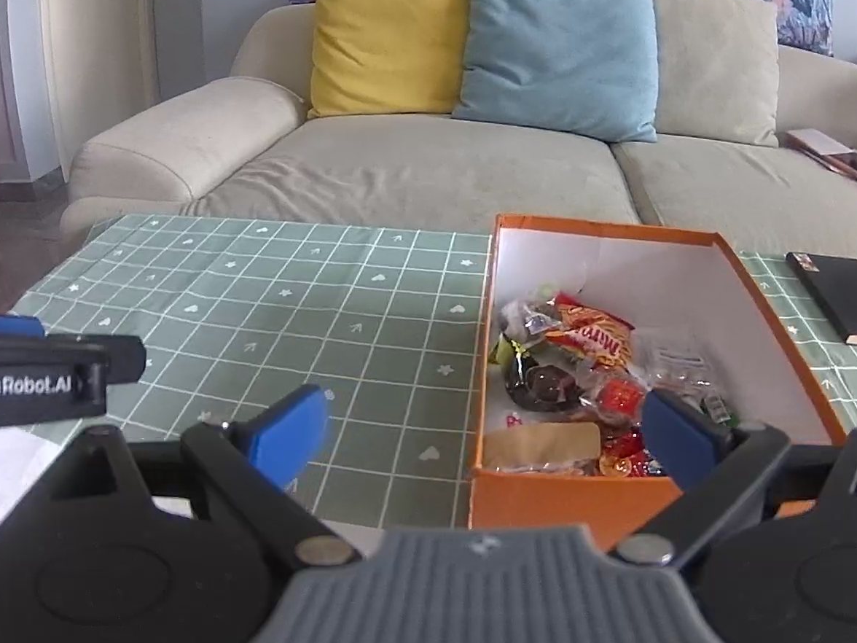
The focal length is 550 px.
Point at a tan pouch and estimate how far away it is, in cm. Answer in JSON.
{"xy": [544, 443], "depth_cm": 36.9}
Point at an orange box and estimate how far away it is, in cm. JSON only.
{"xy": [765, 316], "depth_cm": 37.7}
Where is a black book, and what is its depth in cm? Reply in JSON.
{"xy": [854, 304], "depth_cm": 58.1}
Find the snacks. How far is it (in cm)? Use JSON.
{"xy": [589, 350], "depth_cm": 44.9}
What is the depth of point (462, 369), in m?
0.479
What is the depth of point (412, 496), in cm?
35.3
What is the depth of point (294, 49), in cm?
130.1
